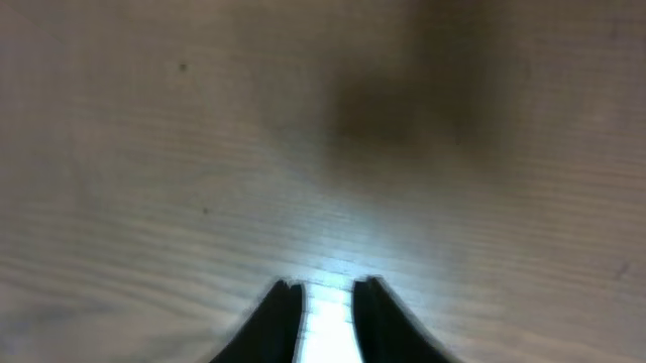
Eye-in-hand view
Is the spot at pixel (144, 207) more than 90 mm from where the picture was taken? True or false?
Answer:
true
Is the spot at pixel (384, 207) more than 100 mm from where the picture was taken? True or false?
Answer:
true
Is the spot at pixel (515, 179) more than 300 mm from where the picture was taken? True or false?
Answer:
false
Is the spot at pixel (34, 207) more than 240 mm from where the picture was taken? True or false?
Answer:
false
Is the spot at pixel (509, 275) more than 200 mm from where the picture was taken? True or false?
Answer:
false
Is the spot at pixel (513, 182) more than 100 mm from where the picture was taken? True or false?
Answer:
true
